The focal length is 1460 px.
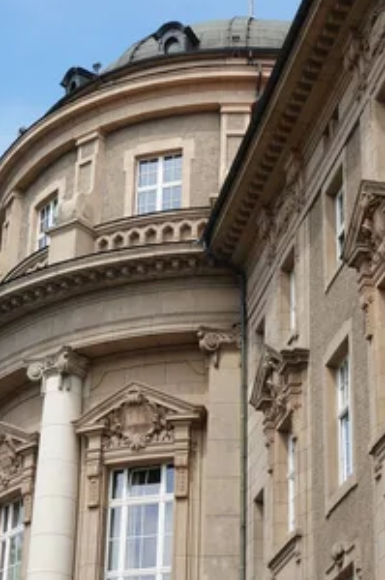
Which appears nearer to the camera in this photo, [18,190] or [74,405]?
[74,405]

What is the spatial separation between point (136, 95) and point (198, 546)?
40.0 feet

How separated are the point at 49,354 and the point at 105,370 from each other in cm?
140

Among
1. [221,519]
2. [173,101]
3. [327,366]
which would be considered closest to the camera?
[327,366]

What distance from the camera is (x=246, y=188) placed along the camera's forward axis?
31.0 meters

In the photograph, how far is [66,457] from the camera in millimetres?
33674

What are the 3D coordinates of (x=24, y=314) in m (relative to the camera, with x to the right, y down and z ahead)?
(-4.18, 0.60, 36.27)

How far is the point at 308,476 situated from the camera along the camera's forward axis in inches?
1027

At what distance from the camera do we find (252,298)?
3289cm

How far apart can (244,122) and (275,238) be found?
7.35m

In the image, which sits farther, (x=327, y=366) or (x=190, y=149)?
(x=190, y=149)

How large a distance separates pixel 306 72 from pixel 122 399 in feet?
33.1

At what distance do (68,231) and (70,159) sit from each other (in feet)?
12.2

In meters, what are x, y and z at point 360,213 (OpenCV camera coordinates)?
(2.64, -1.20, 22.97)

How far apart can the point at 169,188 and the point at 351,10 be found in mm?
12806

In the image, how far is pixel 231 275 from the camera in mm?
34224

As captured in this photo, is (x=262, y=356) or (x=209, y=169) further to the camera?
(x=209, y=169)

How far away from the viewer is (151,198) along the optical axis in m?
37.5

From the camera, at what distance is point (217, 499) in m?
32.1

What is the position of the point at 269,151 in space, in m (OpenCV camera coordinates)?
(1.57, -2.81, 29.66)

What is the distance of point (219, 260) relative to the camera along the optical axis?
111ft

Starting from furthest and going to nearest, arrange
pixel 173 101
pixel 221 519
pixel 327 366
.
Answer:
pixel 173 101
pixel 221 519
pixel 327 366

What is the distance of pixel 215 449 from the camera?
32.5 m
